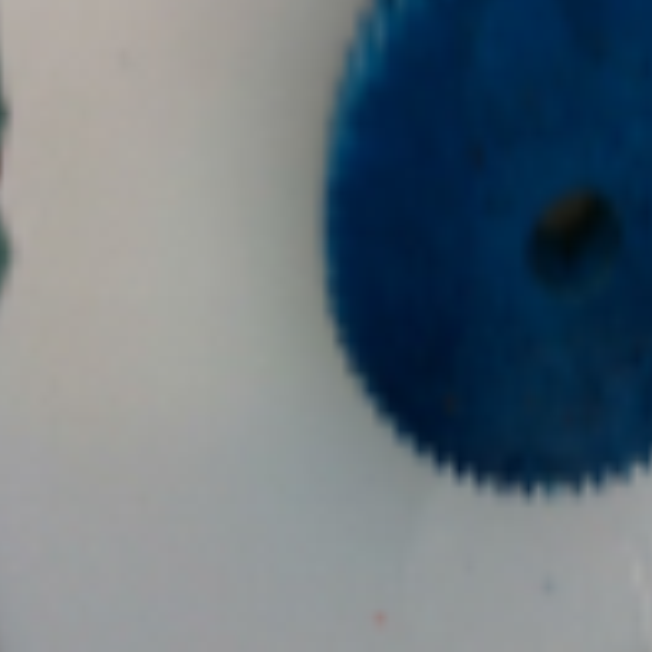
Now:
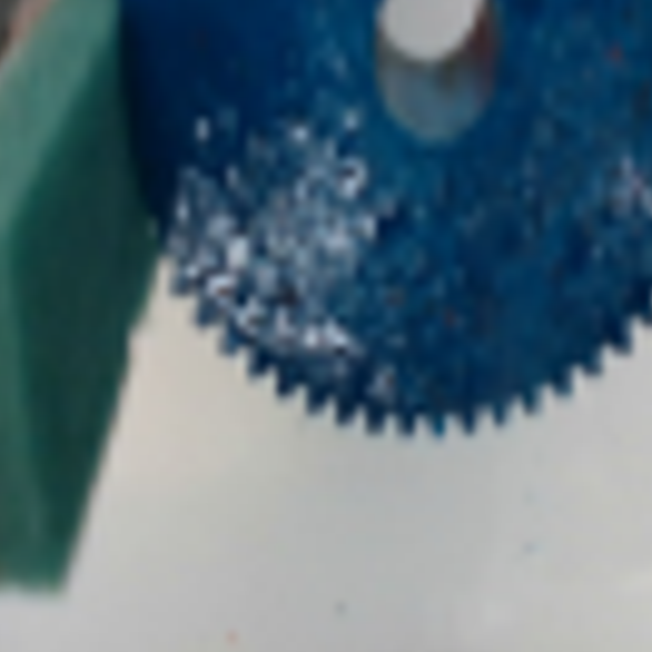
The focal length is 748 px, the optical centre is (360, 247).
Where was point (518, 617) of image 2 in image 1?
out of view
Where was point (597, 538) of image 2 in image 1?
out of view
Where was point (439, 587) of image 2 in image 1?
out of view
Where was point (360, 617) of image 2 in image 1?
out of view
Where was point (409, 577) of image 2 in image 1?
out of view
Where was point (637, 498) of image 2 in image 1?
out of view
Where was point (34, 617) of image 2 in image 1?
out of view
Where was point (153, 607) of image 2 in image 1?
out of view
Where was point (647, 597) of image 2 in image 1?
out of view
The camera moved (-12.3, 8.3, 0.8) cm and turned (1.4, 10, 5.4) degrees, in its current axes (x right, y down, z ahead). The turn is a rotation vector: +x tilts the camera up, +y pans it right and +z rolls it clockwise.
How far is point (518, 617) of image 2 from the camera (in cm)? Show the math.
Match in image 1: out of view, so can't triangulate
Depth ≈ 22.2 cm
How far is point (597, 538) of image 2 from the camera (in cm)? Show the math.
Match in image 1: out of view, so can't triangulate
Depth ≈ 21.6 cm
